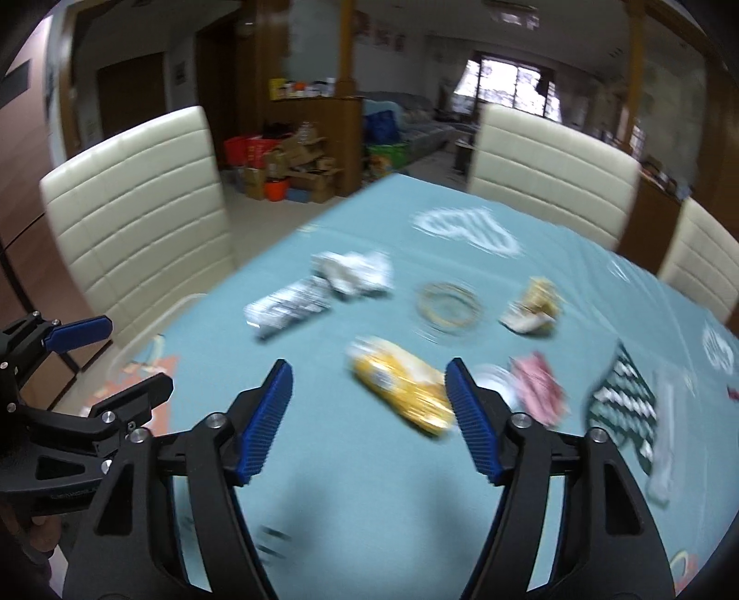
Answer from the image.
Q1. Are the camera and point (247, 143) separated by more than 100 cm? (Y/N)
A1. Y

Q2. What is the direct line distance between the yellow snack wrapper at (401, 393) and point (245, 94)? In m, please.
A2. Approximately 2.943 m

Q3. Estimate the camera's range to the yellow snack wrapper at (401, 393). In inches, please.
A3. Approximately 7.4 in

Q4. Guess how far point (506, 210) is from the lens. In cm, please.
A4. Approximately 48.1 cm

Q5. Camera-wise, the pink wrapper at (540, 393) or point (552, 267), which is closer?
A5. The pink wrapper at (540, 393)

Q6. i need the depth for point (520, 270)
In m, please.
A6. Approximately 0.336 m

